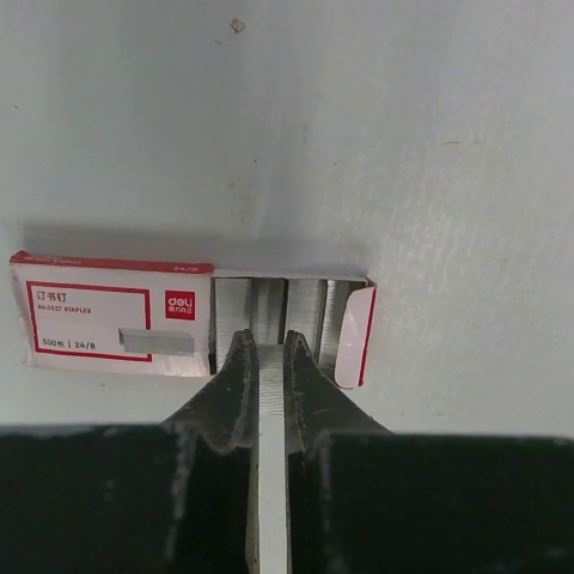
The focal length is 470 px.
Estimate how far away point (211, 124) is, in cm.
14.5
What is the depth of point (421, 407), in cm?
17.3
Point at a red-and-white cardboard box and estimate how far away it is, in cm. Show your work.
Location: (103, 316)
Opposite edges: (186, 375), (193, 263)
Size in the image = sqrt((193 - 186)**2 + (375 - 263)**2) = 112 px
Real size ~ 3.8 cm
Depth = focal length * real size / size in the image = 470 * 3.8 / 112 = 15.9 cm
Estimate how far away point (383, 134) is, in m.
0.143
